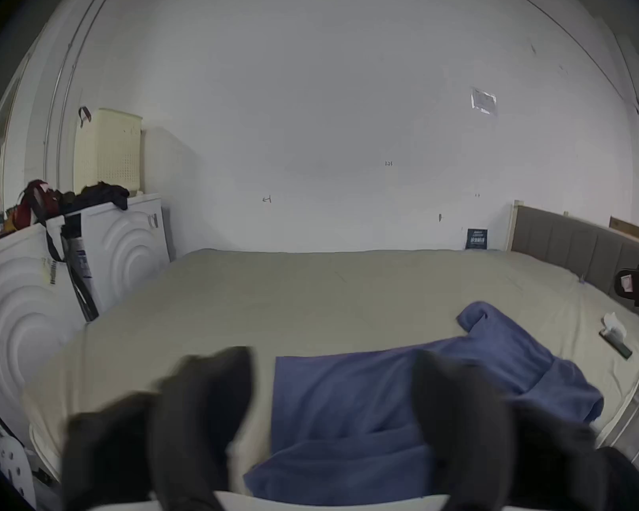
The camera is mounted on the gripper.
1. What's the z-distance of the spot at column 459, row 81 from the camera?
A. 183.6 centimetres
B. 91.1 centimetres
B
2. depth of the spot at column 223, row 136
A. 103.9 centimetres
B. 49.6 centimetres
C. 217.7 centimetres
A
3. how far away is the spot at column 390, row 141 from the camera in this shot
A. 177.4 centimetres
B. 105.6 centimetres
B
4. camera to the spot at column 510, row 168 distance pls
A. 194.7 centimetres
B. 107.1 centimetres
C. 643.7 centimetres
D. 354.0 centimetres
B
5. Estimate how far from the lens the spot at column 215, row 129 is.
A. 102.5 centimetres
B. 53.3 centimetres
A
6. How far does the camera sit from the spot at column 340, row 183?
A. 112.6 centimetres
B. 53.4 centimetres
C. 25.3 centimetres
A
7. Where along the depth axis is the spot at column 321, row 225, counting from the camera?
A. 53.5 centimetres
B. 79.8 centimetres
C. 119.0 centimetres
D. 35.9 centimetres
C
